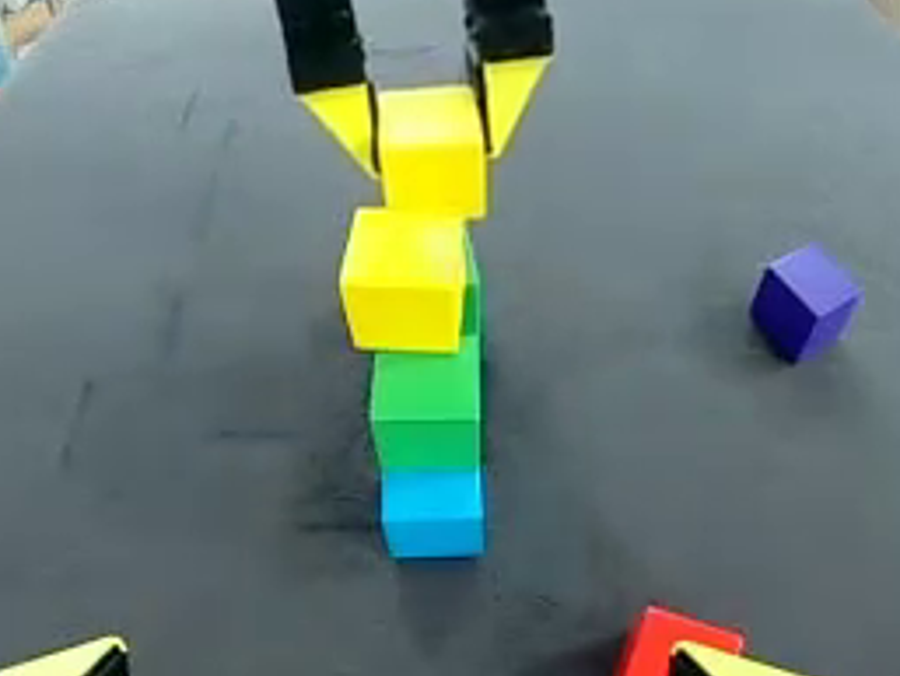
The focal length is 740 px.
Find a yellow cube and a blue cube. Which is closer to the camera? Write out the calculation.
Yellow cube: pixel (404, 278), depth ≈ 19.1 cm
Blue cube: pixel (435, 509), depth ≈ 21.7 cm
Comparison: 19.1 < 21.7
Closer: yellow cube
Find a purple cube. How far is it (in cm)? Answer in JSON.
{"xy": [807, 299], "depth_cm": 24.7}
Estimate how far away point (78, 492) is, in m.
0.266
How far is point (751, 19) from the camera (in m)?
0.430
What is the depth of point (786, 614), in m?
0.211
